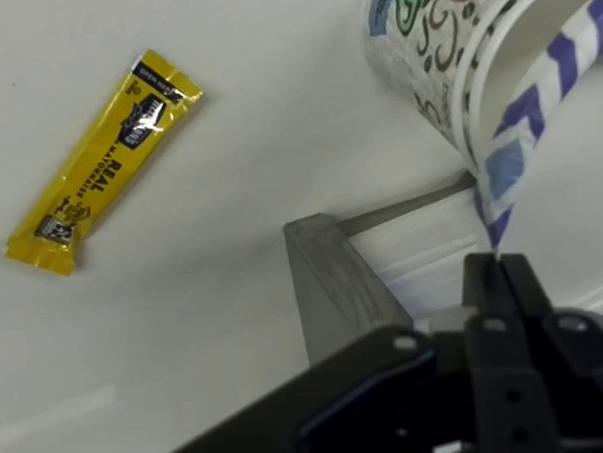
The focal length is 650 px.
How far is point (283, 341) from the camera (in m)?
0.379
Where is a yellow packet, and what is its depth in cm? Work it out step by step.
Pixel: (157, 94)
Opposite edges: (31, 264), (175, 69)
Span in the image = √((175 - 31)² + (264 - 69)²) = 242 px
Actual span ≈ 10.9 cm
Depth = focal length · actual span / span in the image = 650 · 10.9 / 242 = 29.3 cm
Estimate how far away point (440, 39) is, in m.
0.237
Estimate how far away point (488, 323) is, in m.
0.127
